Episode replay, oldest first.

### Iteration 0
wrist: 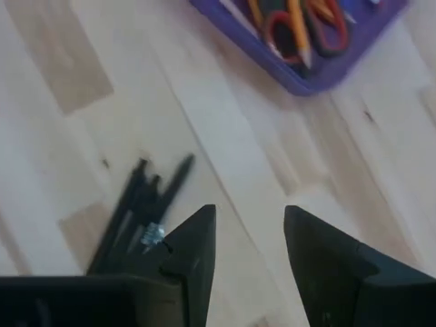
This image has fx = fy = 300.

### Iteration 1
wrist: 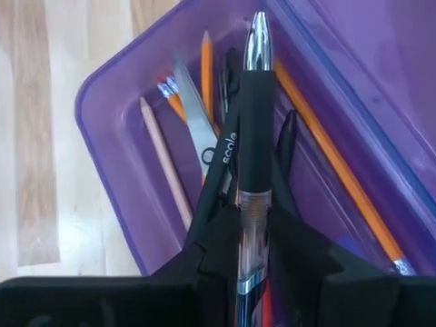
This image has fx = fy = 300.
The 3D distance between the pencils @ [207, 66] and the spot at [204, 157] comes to 60 mm.
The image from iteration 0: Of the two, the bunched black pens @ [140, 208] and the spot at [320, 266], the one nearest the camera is the spot at [320, 266].
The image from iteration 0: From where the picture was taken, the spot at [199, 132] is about 251 mm away.
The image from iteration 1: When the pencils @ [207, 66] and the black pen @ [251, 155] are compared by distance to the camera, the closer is the black pen.
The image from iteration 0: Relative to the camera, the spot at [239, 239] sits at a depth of 251 mm.
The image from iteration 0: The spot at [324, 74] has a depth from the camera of 227 mm.
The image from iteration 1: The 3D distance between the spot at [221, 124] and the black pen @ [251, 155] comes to 89 mm.
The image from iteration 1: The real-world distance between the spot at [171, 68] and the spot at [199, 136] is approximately 63 mm.
